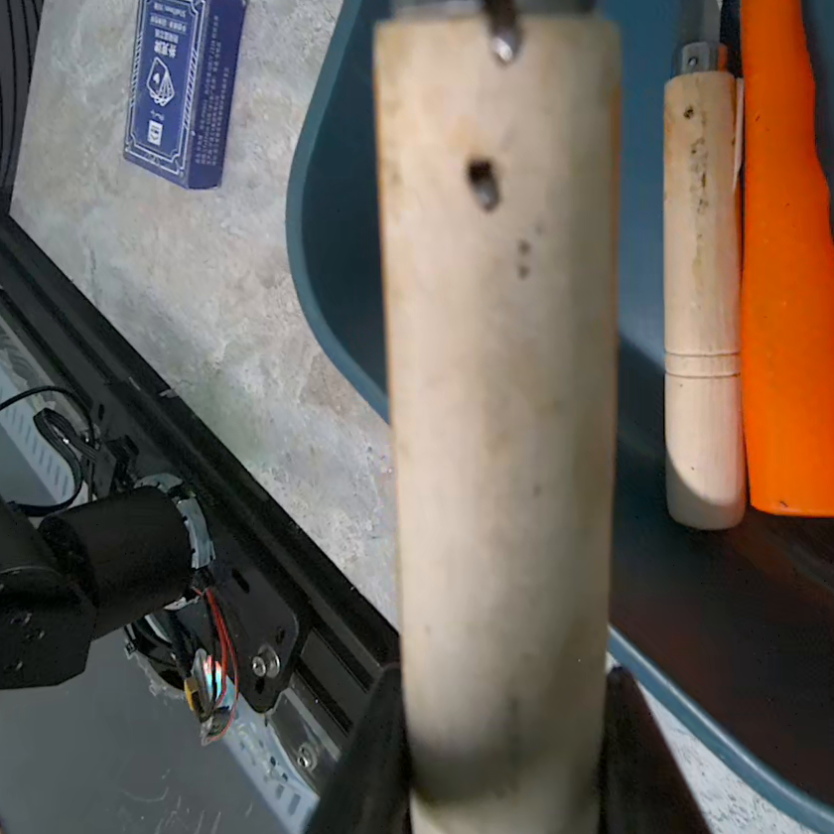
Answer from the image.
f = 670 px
Suppose the image is a map with north at the bottom. Is the wooden handle @ (701, 95) north of the orange handle @ (800, 385)? no
Would tapping the orange handle @ (800, 385) from the left move it closer to the middle of the image? no
Measured horizontally, which side edge of the photo is a shorter distance from the wooden handle @ (701, 95): left or right? right
For someone standing in front of the camera and facing it, is the wooden handle @ (701, 95) to their right or left? left
Suppose you tipped the photo onto its side so its top edge faced right. Which of the orange handle @ (800, 385) or the wooden handle @ (701, 95) would sit nearer the left edge? the orange handle
